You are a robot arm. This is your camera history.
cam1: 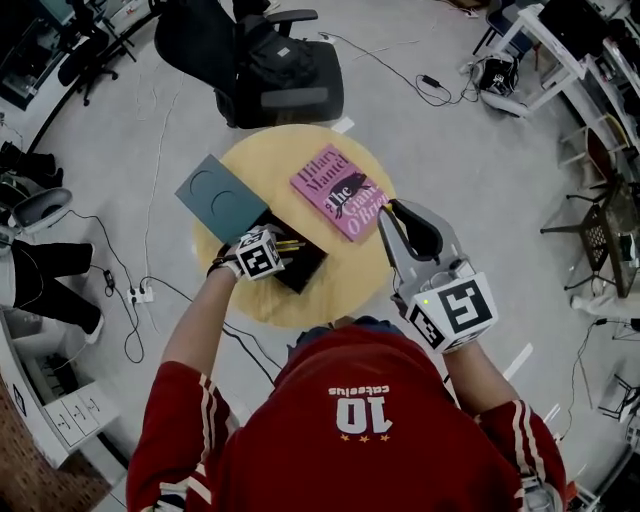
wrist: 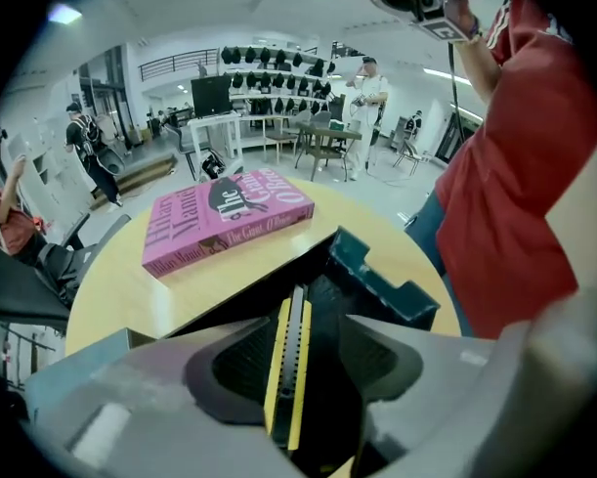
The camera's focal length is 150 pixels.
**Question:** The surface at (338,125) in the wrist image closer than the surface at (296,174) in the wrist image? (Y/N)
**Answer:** Y

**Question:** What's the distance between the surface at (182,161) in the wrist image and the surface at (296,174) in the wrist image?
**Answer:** Approx. 2.34 m

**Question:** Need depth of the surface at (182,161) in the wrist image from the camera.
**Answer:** Approx. 2.26 m

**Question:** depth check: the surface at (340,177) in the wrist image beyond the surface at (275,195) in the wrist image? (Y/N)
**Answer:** Y

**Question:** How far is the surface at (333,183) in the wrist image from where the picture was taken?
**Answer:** Approx. 1.86 m

